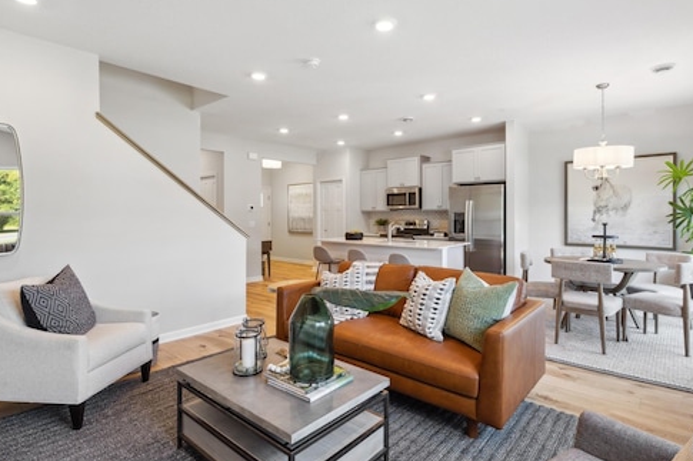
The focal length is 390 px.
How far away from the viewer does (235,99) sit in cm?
459

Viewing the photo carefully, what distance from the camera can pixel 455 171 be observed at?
21.7ft

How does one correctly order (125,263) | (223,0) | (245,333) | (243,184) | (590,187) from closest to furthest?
(245,333), (223,0), (125,263), (590,187), (243,184)

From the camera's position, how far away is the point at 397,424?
233 centimetres

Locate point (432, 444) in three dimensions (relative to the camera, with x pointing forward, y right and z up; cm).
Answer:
(214, 46, -114)

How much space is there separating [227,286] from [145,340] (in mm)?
1500

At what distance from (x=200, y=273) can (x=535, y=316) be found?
315cm

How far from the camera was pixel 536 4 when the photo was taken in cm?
244

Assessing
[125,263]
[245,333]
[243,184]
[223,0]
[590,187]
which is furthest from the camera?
[243,184]

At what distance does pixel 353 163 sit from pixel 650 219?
507 centimetres

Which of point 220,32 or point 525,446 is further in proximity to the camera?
point 220,32

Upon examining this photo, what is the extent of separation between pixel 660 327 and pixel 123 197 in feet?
18.2

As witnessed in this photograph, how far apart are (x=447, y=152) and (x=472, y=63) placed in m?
3.77

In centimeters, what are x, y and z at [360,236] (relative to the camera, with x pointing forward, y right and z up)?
(640, 24, -8)

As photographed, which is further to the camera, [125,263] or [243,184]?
[243,184]

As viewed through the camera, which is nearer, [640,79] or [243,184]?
[640,79]

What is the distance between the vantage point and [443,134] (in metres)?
6.71

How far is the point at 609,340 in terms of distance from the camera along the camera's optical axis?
3750 mm

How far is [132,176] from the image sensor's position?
11.6ft

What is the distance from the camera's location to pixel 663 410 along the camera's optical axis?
96.9 inches

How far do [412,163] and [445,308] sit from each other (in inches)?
202

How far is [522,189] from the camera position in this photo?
5951mm

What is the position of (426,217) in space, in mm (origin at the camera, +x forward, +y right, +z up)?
(7580, 1566, 265)
